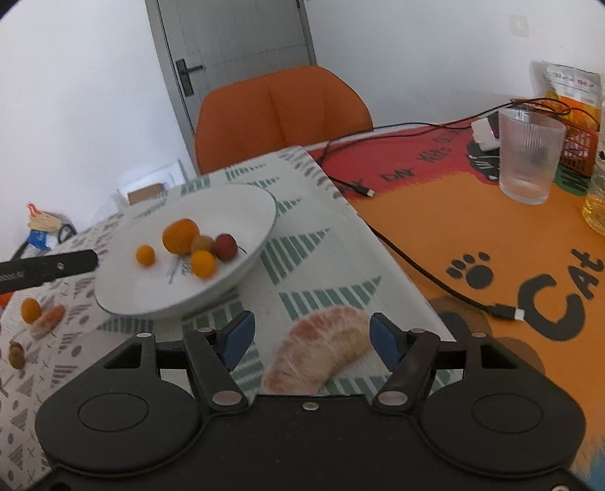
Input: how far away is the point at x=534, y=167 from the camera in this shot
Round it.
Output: 0.23 meters
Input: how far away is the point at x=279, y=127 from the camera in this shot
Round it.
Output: 0.74 meters
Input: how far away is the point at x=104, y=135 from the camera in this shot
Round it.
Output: 1.26 meters
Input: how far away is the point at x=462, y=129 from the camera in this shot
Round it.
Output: 0.48 meters
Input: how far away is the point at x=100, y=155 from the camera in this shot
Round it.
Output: 1.32 meters
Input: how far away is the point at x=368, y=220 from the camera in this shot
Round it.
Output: 0.29 meters
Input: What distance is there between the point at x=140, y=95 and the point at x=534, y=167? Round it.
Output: 1.78 meters
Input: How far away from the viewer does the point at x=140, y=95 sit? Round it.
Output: 1.23 meters
